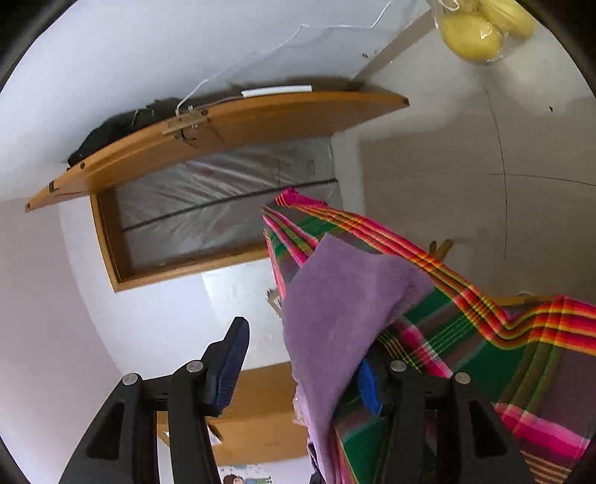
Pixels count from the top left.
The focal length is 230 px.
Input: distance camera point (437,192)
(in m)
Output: About 0.75 meters.
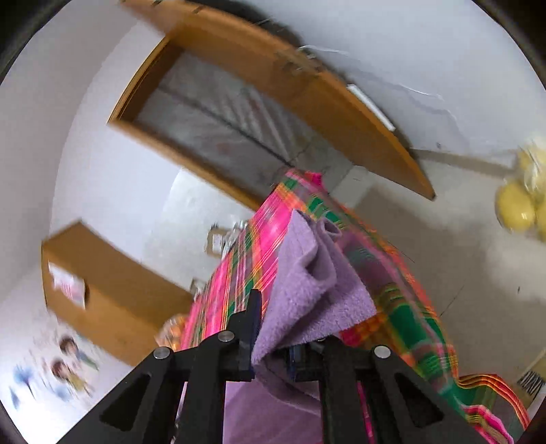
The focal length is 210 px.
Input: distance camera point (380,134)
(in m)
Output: About 0.71 meters.
